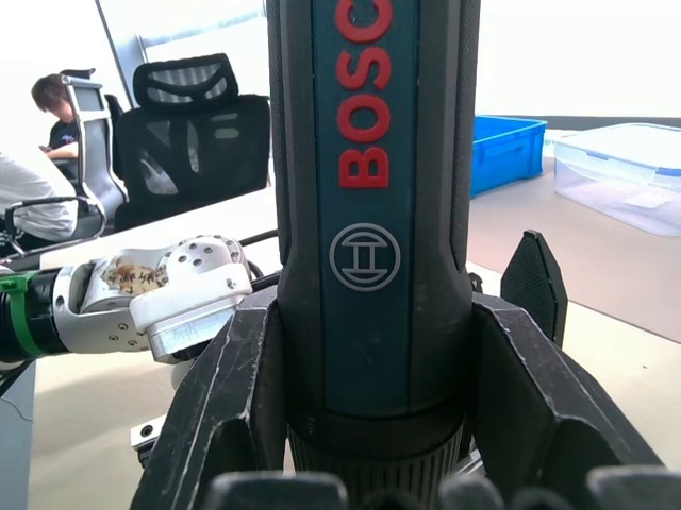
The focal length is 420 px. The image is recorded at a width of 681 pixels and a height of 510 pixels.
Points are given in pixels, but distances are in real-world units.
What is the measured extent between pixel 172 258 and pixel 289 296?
196mm

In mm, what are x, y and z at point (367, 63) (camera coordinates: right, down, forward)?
(4, -28, 61)

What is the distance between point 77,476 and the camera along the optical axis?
250 millimetres

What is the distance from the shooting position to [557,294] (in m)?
0.142

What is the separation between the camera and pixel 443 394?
0.076 m

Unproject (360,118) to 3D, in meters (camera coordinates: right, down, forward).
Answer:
(0.003, -0.020, 0.063)

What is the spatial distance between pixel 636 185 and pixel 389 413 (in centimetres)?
46.6

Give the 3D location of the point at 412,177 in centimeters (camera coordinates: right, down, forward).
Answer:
(1.1, -1.2, 6.4)

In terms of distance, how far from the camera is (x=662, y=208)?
401 mm

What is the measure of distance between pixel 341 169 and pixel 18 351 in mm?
273

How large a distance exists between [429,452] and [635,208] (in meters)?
0.467

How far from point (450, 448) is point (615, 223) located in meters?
0.465

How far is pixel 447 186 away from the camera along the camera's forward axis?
0.066 m

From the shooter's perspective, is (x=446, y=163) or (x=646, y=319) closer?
(x=446, y=163)

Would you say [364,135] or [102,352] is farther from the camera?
[102,352]

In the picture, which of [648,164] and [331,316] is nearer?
[331,316]

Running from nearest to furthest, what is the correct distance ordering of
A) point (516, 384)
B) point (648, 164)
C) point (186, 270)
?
point (516, 384)
point (186, 270)
point (648, 164)

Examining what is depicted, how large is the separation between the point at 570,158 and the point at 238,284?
48.9 centimetres

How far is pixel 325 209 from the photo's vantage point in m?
0.067

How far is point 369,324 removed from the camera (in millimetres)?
70

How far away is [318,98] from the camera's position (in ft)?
0.208

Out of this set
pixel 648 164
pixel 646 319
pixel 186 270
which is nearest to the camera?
pixel 186 270

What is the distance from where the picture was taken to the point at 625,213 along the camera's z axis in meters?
0.443
